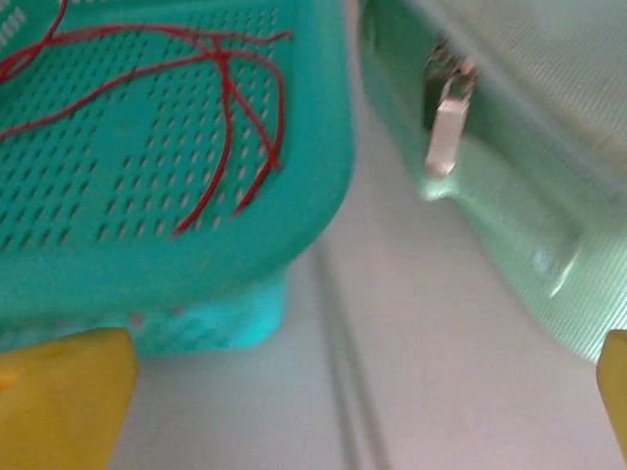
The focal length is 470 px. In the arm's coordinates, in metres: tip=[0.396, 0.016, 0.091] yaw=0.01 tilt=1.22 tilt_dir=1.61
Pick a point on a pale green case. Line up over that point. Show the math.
Pale green case: at (578, 25)
Where the gripper would land: (382, 453)
Error right in the image ~ 0.071 m
Error up in the image ~ 0.107 m
Image right, in the arm's axes = (cos(yaw), sin(yaw)) = (cos(0.01), sin(0.01)) = (1.000, 0.010)
Image up, in the arm's axes = (-sin(yaw), cos(yaw)) = (-0.010, 1.000)
Move = error right * image right + error up * image up = 0.071 * (1.000, 0.010) + 0.107 * (-0.010, 1.000) = (0.070, 0.108) m
New position = tip + move = (0.396, 0.016) + (0.070, 0.108) = (0.466, 0.124) m
Length of the move = sqrt(0.070**2 + 0.108**2) = 0.129 m
Lined up before the move (within 0.02 m)? 0.129 >= 0.02, so no
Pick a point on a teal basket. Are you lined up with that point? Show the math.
Teal basket: at (86, 193)
Where the gripper would land: (382, 453)
Error right in the image ~ -0.147 m
Error up in the image ~ 0.116 m
Image right, in the arm's axes = (cos(yaw), sin(yaw)) = (cos(0.01), sin(0.01)) = (1.000, 0.010)
Image up, in the arm's axes = (-sin(yaw), cos(yaw)) = (-0.010, 1.000)
Move = error right * image right + error up * image up = -0.147 * (1.000, 0.010) + 0.116 * (-0.010, 1.000) = (-0.148, 0.115) m
New position = tip + move = (0.396, 0.016) + (-0.148, 0.115) = (0.248, 0.131) m
Length of the move = sqrt((-0.148)**2 + 0.115**2) = 0.187 m
Lined up (within 0.02 m)? 0.187 >= 0.02, so no
